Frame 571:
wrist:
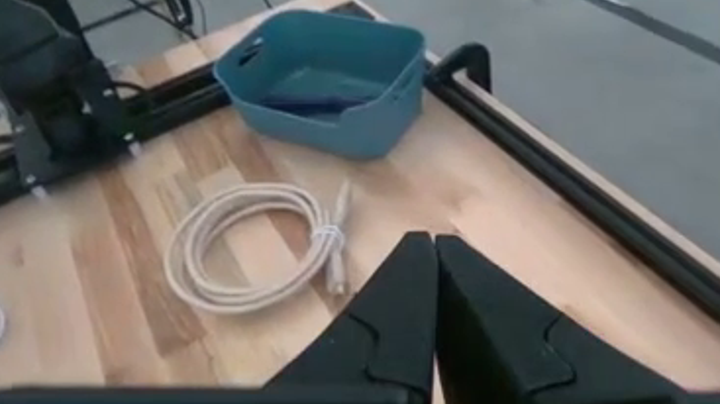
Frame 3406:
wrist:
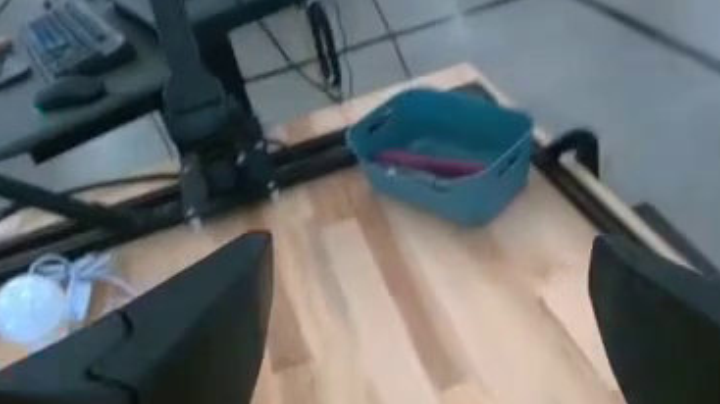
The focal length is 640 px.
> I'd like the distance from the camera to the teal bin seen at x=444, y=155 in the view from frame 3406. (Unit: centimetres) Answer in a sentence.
The teal bin seen at x=444, y=155 in the view from frame 3406 has a depth from the camera of 81.6 cm.
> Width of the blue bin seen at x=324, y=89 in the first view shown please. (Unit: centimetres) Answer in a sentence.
Side to side, the width of the blue bin seen at x=324, y=89 in the first view shown is about 22.1 cm.
